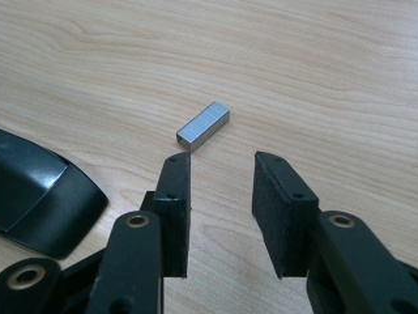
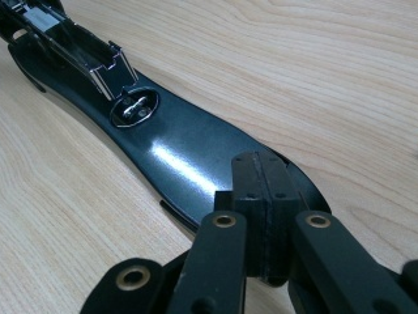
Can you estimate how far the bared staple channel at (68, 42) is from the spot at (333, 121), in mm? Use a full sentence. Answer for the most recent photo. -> The straight-line distance between the spot at (333, 121) and the bared staple channel at (68, 42) is 144 millimetres.
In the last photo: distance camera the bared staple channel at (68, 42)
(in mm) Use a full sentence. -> The distance between the lens and the bared staple channel at (68, 42) is 153 millimetres.
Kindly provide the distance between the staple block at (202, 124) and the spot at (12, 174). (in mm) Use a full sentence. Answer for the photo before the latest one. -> As the crow flies, the staple block at (202, 124) to the spot at (12, 174) is 107 millimetres.
